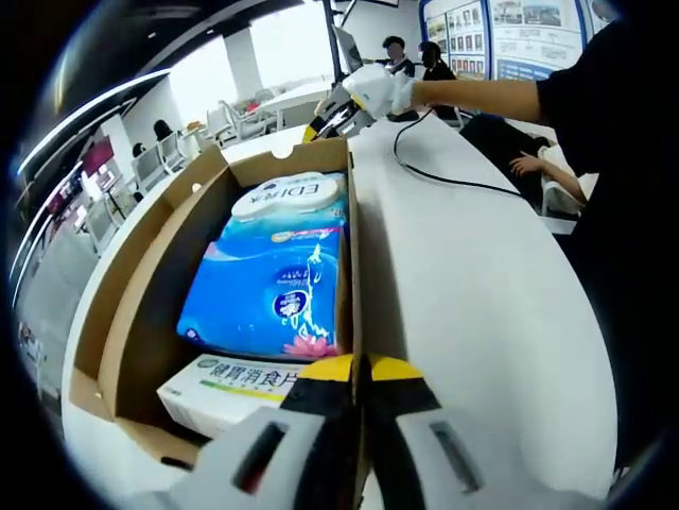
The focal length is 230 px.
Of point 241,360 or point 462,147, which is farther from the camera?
point 462,147

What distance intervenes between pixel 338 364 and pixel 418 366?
3.20 inches

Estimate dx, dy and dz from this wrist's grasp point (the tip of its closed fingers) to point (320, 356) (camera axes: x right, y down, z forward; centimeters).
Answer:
(-1.7, 0.9, 0.1)

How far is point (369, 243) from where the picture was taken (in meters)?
0.238

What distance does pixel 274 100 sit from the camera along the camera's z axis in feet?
5.609

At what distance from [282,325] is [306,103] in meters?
2.395

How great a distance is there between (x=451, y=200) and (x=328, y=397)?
0.277 meters

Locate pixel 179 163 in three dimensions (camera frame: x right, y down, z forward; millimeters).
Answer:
(-2515, -1384, 2287)

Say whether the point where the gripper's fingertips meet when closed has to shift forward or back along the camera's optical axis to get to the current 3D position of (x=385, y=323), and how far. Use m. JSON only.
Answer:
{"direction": "forward", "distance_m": 0.053}

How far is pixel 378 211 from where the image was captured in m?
0.272

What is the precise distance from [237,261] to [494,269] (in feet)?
0.783

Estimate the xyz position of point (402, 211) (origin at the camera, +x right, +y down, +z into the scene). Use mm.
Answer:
(61, -57, 267)

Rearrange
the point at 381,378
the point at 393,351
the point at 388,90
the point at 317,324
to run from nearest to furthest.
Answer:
the point at 381,378 → the point at 317,324 → the point at 393,351 → the point at 388,90

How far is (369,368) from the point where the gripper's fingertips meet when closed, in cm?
2.7

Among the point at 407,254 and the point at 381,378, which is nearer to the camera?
the point at 381,378

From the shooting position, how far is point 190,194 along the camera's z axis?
0.266 m

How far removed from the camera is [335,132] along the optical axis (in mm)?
314

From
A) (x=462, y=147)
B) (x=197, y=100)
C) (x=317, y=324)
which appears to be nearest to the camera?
(x=317, y=324)

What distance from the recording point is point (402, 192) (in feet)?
0.965

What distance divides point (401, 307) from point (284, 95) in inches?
106.32

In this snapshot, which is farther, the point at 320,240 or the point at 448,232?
the point at 448,232

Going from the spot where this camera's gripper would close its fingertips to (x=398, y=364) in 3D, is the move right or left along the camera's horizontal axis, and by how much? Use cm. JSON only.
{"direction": "right", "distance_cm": 2.5}

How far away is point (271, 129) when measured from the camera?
6.972 ft

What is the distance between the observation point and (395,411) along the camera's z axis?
0.223 feet

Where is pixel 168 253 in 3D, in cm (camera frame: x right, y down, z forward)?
(-15.9, -0.4, 14.3)

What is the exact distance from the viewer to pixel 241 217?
199 mm

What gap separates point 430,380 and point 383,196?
23.2 centimetres
